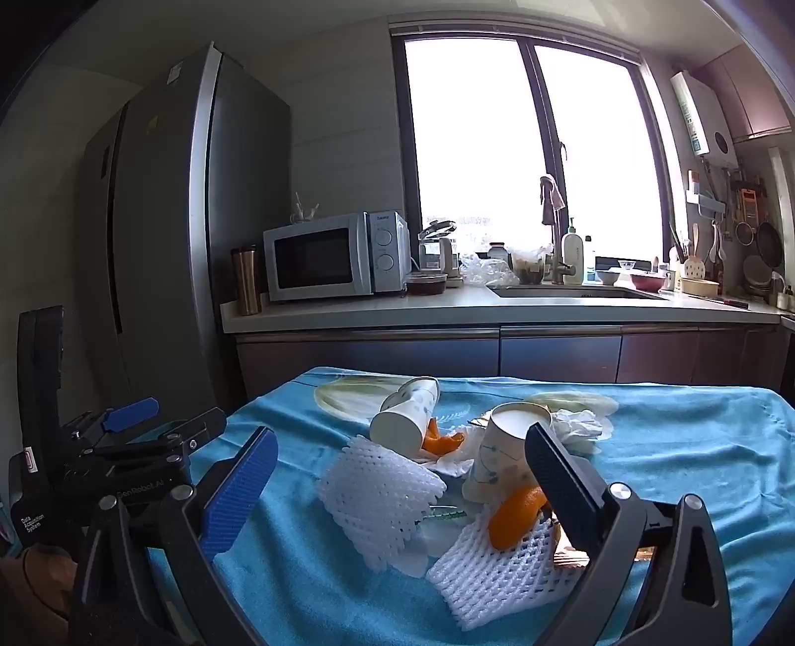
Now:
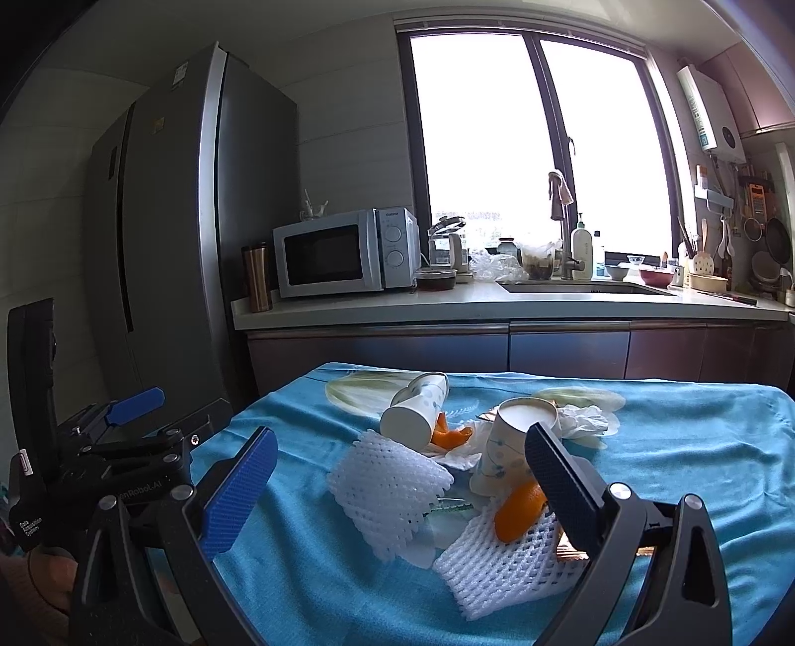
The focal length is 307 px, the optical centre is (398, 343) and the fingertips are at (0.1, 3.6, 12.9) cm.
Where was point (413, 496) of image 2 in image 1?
[405, 504]
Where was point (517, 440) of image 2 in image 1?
[511, 445]
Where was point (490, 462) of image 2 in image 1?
[483, 468]
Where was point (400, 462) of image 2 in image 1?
[391, 469]
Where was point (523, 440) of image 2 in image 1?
[521, 442]
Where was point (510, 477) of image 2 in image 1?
[503, 483]
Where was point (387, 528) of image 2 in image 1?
[378, 536]
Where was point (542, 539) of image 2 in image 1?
[538, 547]
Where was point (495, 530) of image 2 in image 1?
[489, 538]
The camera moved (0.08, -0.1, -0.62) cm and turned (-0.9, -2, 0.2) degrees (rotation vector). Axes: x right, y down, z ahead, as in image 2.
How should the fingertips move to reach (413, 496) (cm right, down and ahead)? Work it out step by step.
In image 1: (405, 504)
Lens distortion: too large to triangulate
Estimated depth ≈ 19.8 cm
Right of the camera ≈ 1.0 cm
Down from the camera ≈ 10.8 cm
Offset = (right, down, depth) − fingertips = (1.0, 10.8, 19.8) − (0.1, 3.6, 12.9) = (0.9, 7.2, 6.9) cm
Would the fingertips close on that exact spot? no
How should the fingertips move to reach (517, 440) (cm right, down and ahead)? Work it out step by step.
In image 1: (511, 445)
Lens distortion: small
Corrected for the turn = (511, 445) rotated by (0.9, 2, -0.2) degrees = (523, 441)
Shift in x = 523 − 517 = 6 px, too small to triangulate
Estimated depth ≈ 21.4 cm
Right of the camera ≈ 9.1 cm
Down from the camera ≈ 7.4 cm
Offset = (right, down, depth) − fingertips = (9.1, 7.4, 21.4) − (0.1, 3.6, 12.9) = (9.0, 3.8, 8.5) cm
Would the fingertips close on that exact spot? no
